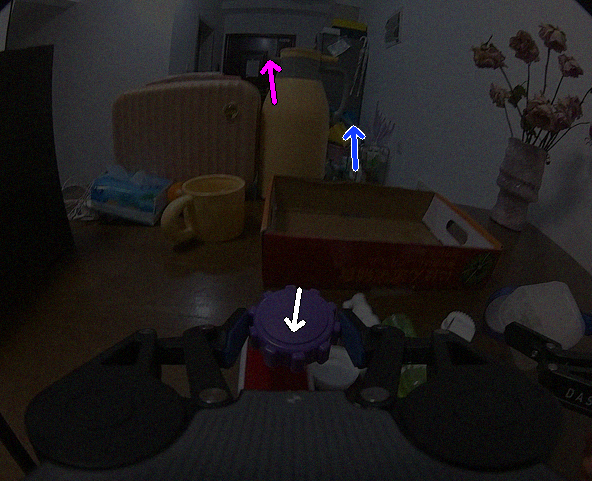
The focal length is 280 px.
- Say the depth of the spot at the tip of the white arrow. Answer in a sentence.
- The depth is 5.2 in.
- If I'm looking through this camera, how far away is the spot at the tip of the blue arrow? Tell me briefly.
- 91.1 in from the camera.
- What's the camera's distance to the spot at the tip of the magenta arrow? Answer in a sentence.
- I'd say 152.1 in.
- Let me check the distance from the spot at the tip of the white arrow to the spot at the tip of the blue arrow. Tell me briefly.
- Approximately 98.8 in.
